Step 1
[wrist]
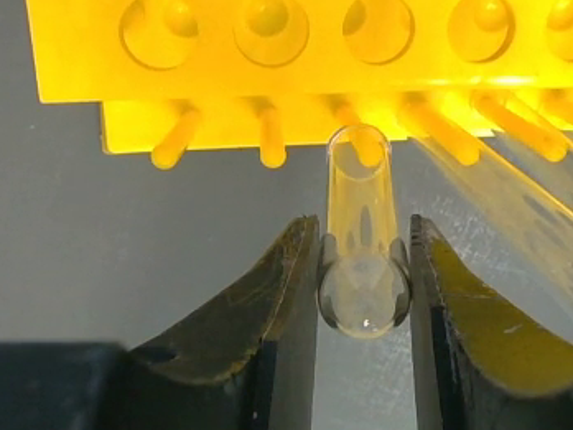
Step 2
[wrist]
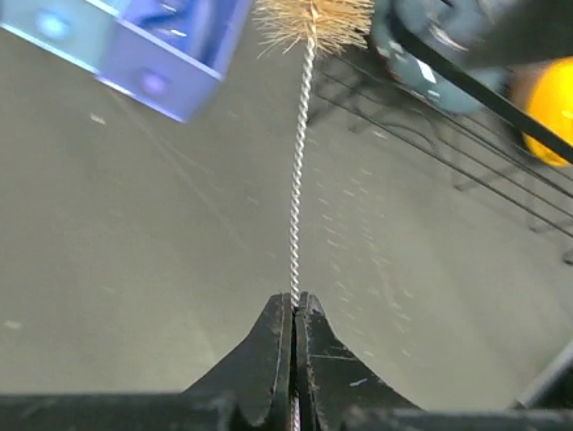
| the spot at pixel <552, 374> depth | 554 mm |
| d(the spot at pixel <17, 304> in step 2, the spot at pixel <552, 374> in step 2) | 537 mm |
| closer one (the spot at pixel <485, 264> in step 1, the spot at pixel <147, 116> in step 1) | the spot at pixel <147, 116> in step 1 |
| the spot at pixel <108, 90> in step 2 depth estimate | 400 mm |
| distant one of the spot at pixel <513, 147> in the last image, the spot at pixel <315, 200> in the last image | the spot at pixel <513, 147> in the last image |
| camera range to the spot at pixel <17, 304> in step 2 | 327 mm |
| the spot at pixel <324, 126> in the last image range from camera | 495 mm |
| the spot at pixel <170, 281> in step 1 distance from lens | 310 mm |
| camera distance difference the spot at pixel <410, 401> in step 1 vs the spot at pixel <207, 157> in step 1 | 50 mm |
